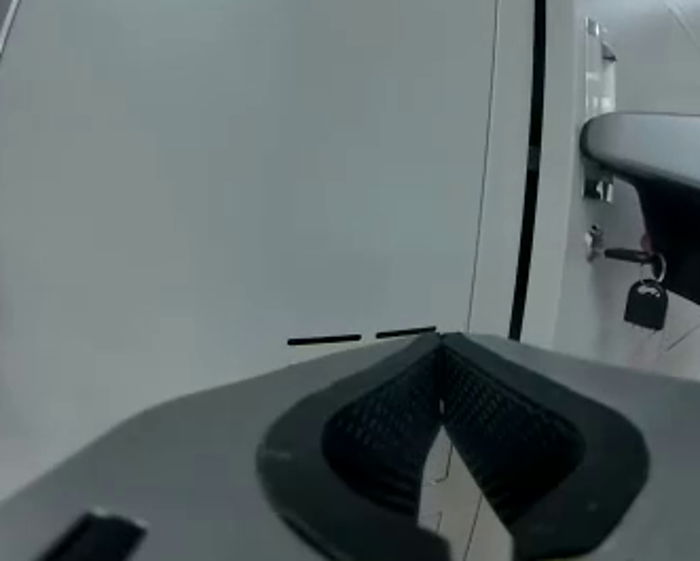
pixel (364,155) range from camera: 11.6 centimeters
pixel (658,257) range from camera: 12.4 centimeters
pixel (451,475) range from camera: 18.2 centimeters
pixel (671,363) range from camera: 28.6 centimeters
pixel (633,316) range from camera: 14.1 centimeters
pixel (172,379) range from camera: 12.0 centimeters
